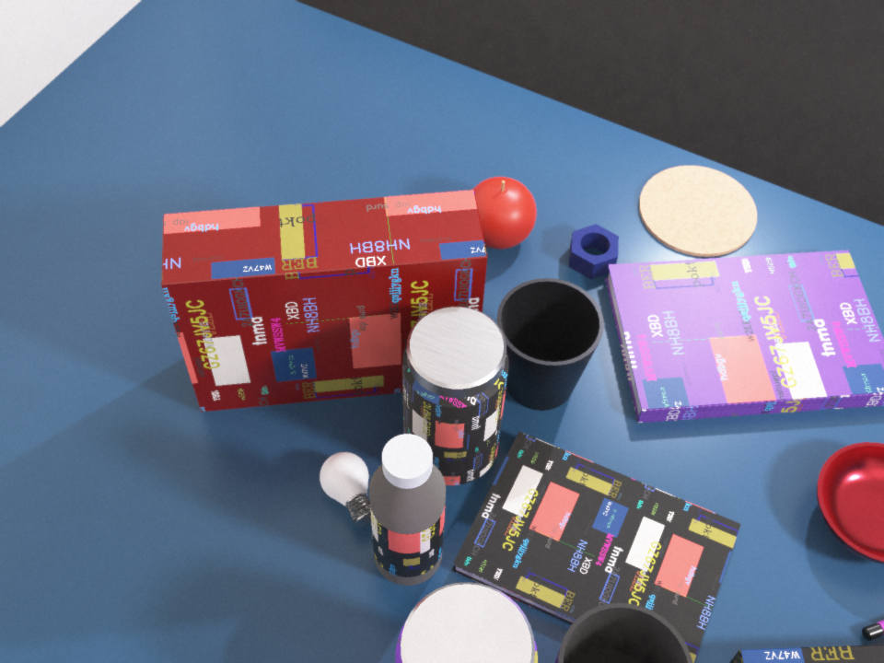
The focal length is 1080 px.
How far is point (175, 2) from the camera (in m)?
1.092
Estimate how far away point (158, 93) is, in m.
1.016
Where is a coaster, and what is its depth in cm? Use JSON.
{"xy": [697, 211], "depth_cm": 94.1}
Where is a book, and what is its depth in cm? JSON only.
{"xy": [746, 335], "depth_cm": 84.8}
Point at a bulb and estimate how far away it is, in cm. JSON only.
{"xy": [348, 484], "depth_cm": 75.4}
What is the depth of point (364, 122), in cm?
100.0
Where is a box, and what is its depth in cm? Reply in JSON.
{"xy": [315, 293], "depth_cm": 71.5}
